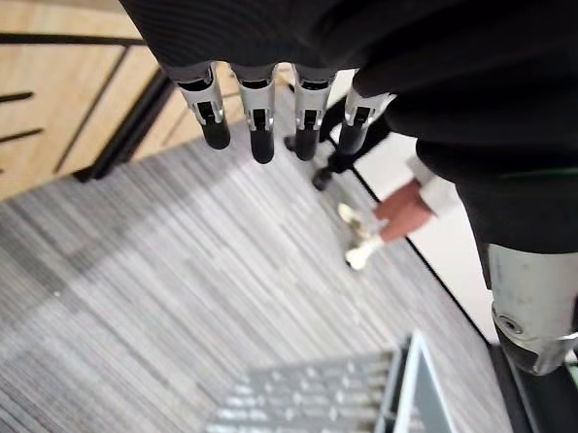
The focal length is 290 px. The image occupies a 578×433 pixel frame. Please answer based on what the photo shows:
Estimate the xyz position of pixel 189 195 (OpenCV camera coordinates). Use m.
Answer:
(-0.353, -0.073, 1.054)

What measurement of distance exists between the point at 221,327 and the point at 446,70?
94.7cm

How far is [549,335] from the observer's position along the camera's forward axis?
15.6 cm

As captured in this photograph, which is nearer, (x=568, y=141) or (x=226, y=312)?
(x=568, y=141)

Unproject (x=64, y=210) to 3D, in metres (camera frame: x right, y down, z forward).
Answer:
(-0.584, -0.016, 0.773)

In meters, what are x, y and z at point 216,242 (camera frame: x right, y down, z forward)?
(-0.257, 0.092, 1.035)

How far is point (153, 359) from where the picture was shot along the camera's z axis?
0.74 m

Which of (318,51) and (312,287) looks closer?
(318,51)

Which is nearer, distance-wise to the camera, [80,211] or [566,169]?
[566,169]

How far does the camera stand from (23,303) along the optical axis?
626 mm

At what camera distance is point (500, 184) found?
3.79 inches

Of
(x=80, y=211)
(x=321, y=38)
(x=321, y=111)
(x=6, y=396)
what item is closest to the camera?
(x=321, y=38)

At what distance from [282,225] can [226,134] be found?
1225 millimetres

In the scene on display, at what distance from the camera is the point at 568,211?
97 mm

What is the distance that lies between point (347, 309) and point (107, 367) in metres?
1.05

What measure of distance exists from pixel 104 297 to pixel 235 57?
0.83 m

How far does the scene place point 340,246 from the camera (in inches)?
67.49

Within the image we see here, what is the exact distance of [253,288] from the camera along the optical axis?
105.4cm

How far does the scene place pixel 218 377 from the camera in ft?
2.69

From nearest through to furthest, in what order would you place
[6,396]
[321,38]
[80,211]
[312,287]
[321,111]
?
[321,38], [321,111], [6,396], [80,211], [312,287]

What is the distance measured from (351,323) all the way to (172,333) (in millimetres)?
890

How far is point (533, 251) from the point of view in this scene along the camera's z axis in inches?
4.69

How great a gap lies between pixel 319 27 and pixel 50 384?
2.669ft
